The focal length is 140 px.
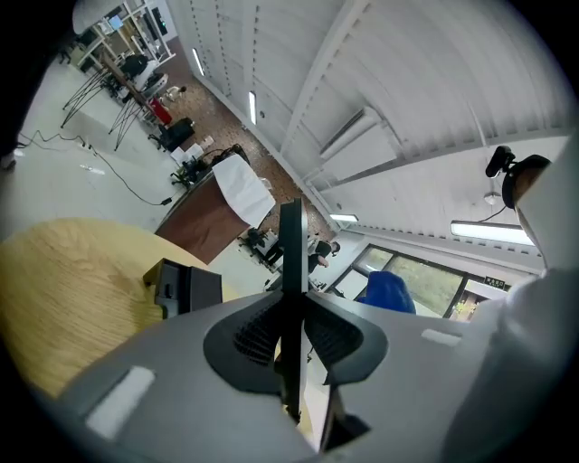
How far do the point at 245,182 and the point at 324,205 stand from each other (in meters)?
4.091

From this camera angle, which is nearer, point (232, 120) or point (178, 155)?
point (178, 155)

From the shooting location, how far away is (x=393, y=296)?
10.9 cm

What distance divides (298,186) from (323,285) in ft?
10.580

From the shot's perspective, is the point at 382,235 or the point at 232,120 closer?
the point at 382,235

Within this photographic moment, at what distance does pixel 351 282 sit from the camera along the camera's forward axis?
3.144m

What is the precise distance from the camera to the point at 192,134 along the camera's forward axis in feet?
10.882

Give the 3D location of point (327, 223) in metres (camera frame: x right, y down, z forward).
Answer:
(1.314, -0.114, 4.832)

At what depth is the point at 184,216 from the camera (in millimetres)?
683

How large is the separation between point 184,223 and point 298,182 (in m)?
4.158

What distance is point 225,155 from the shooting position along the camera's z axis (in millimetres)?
1211

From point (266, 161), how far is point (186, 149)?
8.646 feet

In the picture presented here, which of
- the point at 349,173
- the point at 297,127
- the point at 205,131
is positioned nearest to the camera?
the point at 349,173

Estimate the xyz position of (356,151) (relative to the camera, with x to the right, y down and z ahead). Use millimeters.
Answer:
(989, -1148, 1799)

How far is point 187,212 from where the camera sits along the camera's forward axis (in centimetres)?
68.6

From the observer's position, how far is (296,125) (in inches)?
106.64

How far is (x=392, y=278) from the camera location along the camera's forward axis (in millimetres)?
124

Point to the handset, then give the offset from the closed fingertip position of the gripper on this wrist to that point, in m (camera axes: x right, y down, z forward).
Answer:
(290,263), offset (-0.009, -0.023, 0.001)
